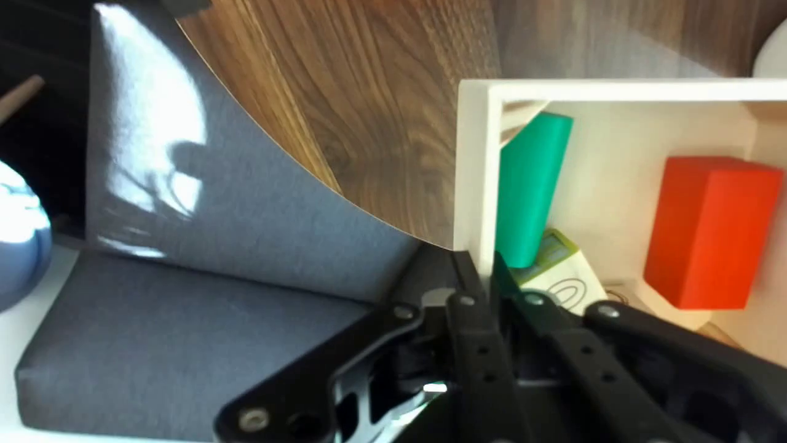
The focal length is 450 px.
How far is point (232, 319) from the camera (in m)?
1.143
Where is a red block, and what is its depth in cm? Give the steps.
Pixel: (707, 234)
Edge pixels: (695, 311), (727, 156)
Apparent size = sqrt((727 - 695)^2 + (311 - 156)^2) = 158 px
True size: about 6.9 cm
Distance from the camera = focal length * true size / apparent size = 450 * 6.9 / 158 = 19.7 cm
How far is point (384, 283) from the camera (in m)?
1.282
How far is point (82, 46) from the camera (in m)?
1.166
